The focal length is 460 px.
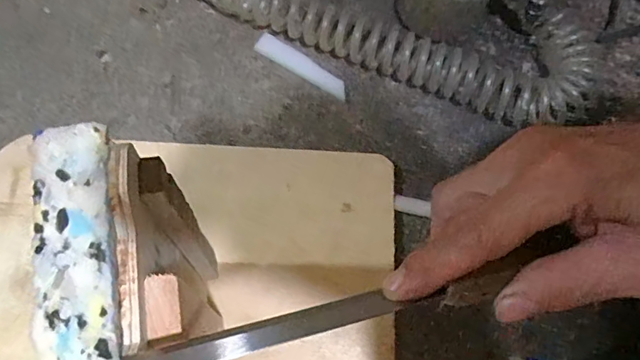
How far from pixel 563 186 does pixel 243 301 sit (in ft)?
1.177

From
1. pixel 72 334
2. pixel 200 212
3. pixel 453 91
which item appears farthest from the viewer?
pixel 453 91

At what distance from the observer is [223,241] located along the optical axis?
0.503 meters

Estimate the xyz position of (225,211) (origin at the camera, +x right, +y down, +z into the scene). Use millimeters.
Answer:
(-103, 34, 505)

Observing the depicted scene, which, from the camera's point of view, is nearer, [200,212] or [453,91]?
[200,212]

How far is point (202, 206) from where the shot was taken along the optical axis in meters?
0.502

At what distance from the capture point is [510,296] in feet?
0.655

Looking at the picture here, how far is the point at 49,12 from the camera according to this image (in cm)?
61.9

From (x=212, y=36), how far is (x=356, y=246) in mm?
337

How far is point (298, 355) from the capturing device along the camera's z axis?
45.9cm

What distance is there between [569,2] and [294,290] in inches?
21.21

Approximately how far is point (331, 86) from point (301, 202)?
0.160 meters

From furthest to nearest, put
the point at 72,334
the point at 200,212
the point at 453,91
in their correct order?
the point at 453,91 > the point at 200,212 > the point at 72,334

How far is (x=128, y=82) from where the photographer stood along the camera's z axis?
583mm

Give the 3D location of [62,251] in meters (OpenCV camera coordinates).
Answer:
(-0.106, 0.029, 0.191)

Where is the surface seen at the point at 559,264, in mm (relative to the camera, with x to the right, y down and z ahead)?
(100, 35, 194)

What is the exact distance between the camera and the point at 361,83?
58.7cm

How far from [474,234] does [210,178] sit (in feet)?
1.235

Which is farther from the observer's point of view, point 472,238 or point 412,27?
point 412,27

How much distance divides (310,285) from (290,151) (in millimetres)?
155

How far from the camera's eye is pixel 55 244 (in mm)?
192

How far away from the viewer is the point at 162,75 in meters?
0.588

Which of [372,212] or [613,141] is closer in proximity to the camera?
[613,141]
